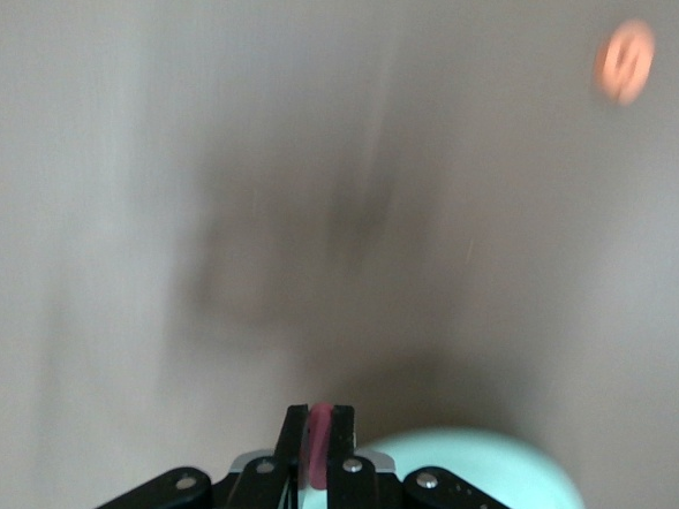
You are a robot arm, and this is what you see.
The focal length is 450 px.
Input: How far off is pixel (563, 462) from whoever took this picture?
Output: 0.253 metres or so.
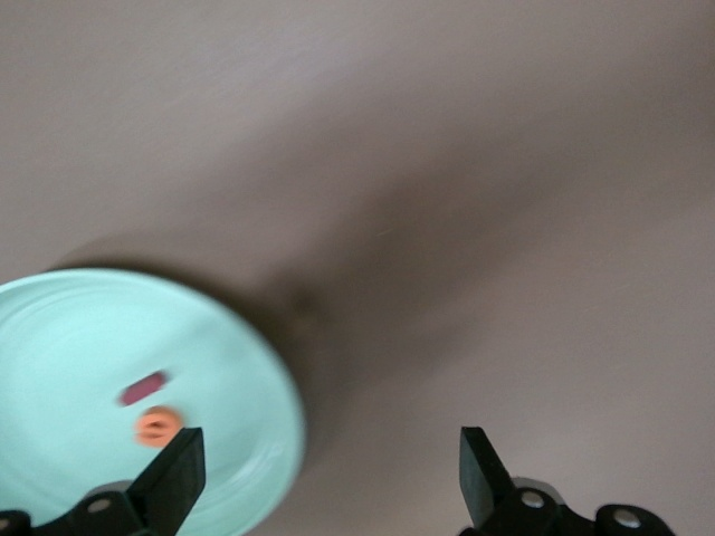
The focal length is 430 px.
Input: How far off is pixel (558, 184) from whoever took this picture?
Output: 0.234 metres or so.
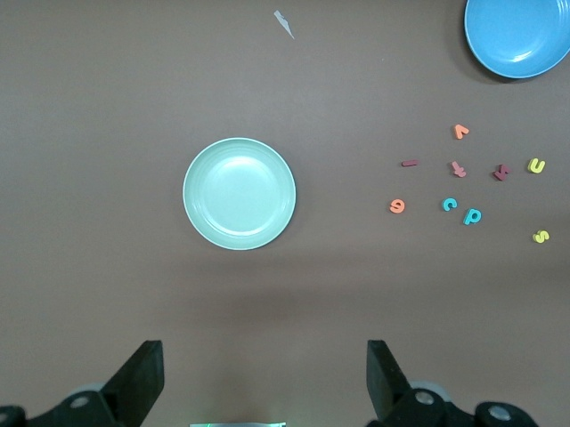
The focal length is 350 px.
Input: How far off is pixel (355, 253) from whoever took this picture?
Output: 0.648 metres or so.
